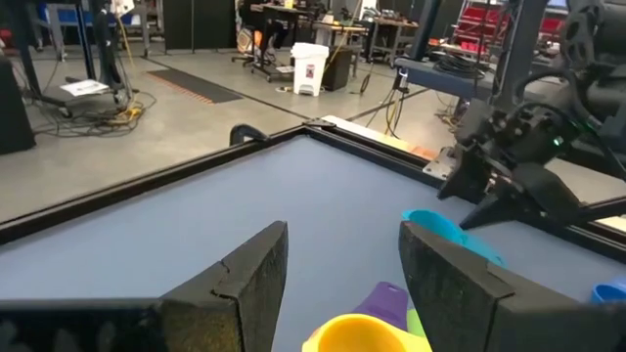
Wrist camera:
1. I want to know how far the surface at (173, 38) is from the camera. (Unit: cm) Number only.
532.3
2. I want to know how far the surface at (210, 21) is from the camera. (Unit: cm) Number only.
552.9
3. I want to know how far the surface at (36, 129) is from the camera. (Unit: cm) Number only.
244.1
4. I want to know how far the surface at (203, 186) is from the camera. (Unit: cm) Number only.
49.5
5. I want to know how far the surface at (510, 219) is from the camera. (Unit: cm) Number only.
34.5
